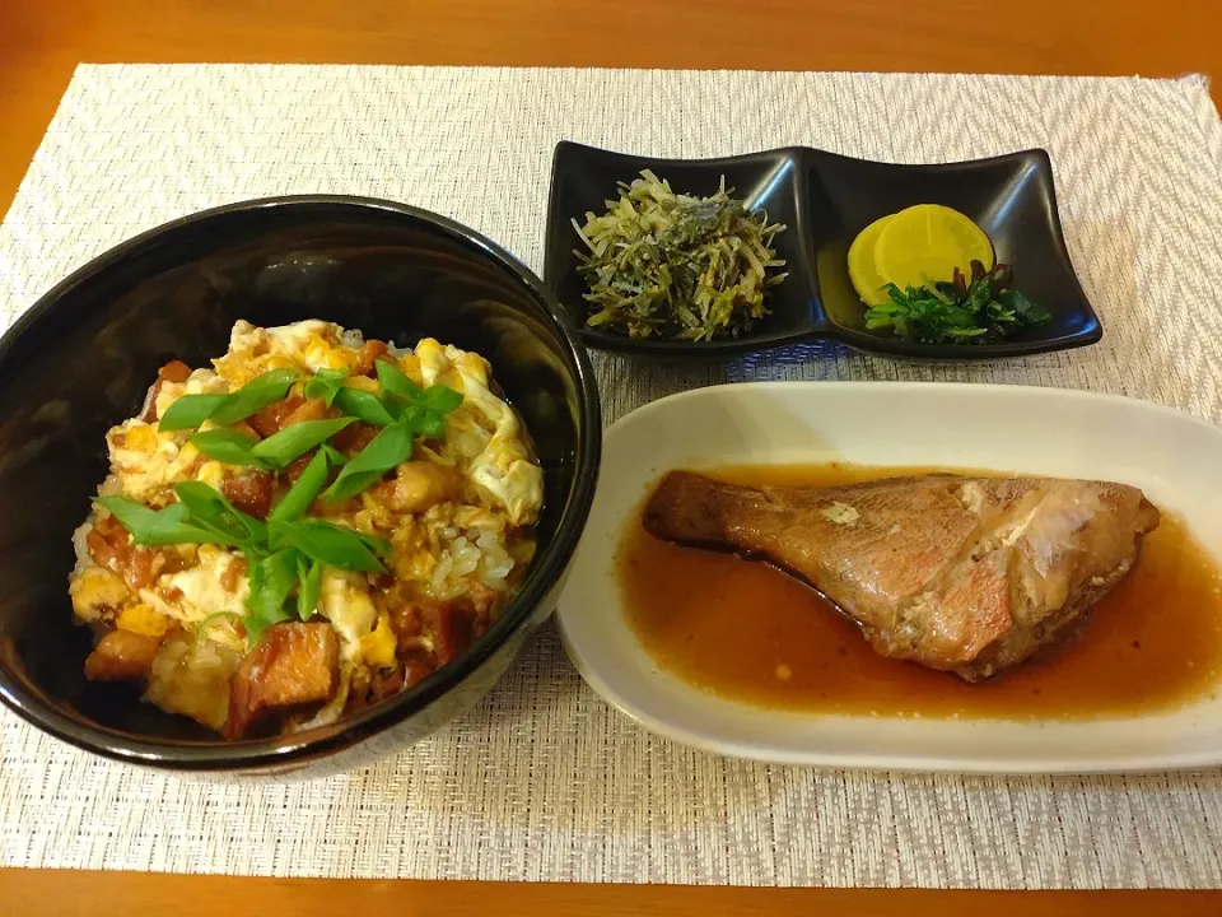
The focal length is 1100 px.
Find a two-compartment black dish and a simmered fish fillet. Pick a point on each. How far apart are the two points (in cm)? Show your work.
Two-compartment black dish: at (826, 241), depth ≈ 33.3 cm
Simmered fish fillet: at (931, 555), depth ≈ 26.7 cm
Difference across the image ≈ 9.0 cm
Depth difference = 33.3 − 26.7 = 6.6 cm
Distance = √(difference across the image² + depth difference²) = √(9.0² + 6.6²) = 11.2 cm
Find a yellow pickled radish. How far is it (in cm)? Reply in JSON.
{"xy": [929, 246], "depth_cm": 32.1}
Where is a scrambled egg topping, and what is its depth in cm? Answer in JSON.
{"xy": [410, 511], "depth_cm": 23.0}
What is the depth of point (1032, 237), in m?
0.326
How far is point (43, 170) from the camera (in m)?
0.356
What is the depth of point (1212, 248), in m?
0.337
